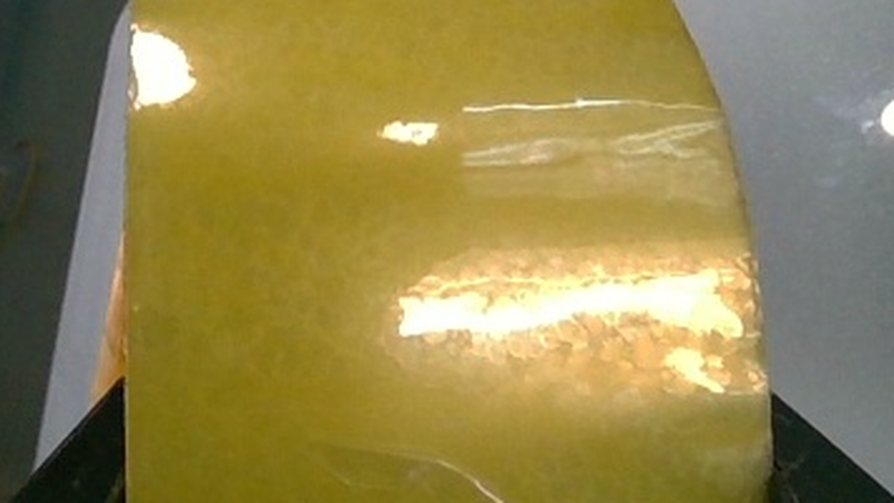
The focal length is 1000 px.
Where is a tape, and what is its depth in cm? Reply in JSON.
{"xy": [450, 353], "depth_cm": 7.4}
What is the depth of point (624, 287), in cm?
7.6
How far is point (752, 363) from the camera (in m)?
0.08
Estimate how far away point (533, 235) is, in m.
0.08
